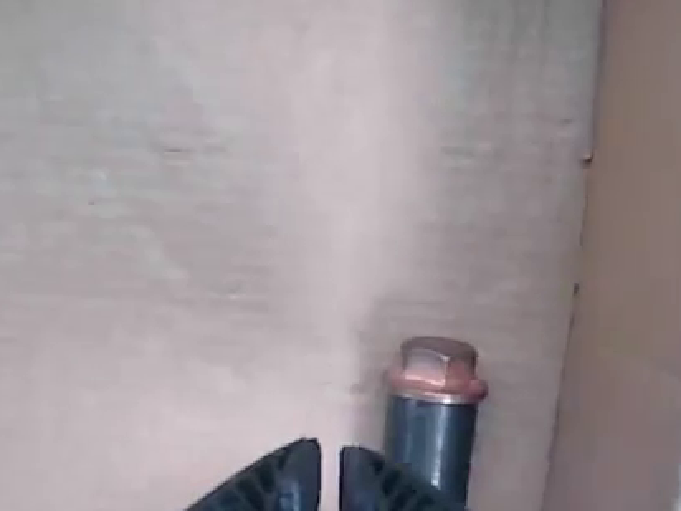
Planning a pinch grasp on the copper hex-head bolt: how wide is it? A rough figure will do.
about 2 cm

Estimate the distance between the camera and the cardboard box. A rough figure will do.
about 16 cm

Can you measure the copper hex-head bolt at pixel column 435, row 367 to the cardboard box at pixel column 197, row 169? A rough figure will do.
about 6 cm

